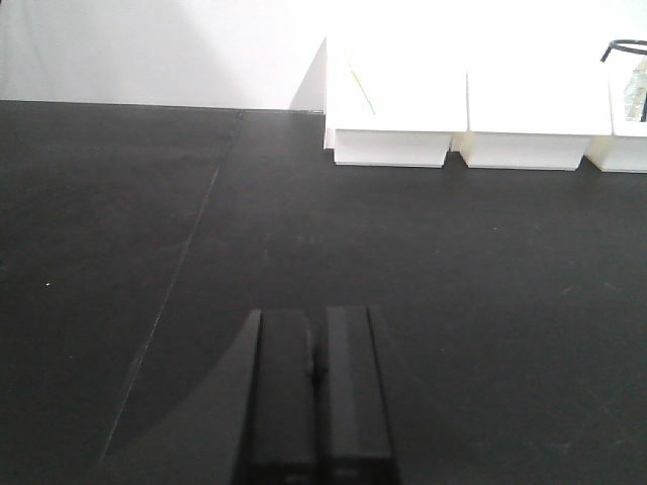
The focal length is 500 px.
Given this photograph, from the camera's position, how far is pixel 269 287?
0.392m

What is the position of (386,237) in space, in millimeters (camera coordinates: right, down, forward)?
(67, 15, 459)

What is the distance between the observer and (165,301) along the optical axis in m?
0.374

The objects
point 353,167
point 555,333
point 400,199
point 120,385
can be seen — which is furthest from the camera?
point 353,167

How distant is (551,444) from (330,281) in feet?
0.608

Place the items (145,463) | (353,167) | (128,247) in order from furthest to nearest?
(353,167)
(128,247)
(145,463)

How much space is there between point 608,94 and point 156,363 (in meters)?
0.545

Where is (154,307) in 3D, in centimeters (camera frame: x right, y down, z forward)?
(-11.7, 6.3, 36.7)

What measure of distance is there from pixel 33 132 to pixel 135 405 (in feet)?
1.633

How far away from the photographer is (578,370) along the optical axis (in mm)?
327

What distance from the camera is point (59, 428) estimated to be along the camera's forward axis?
27.8 centimetres

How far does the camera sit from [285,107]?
771mm

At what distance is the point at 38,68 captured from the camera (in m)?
0.745

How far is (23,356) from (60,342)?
0.022 meters

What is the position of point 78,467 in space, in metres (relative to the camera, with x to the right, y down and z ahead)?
(-0.121, 0.127, 0.260)

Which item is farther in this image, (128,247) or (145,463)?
(128,247)

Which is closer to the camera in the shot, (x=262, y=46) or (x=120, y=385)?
(x=120, y=385)

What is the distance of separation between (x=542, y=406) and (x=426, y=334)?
8.2 centimetres

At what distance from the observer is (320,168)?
0.588 metres

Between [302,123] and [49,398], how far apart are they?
0.506 m

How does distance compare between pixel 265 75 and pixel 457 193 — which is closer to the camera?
pixel 457 193

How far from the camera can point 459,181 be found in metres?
0.565

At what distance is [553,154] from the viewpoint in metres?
0.585
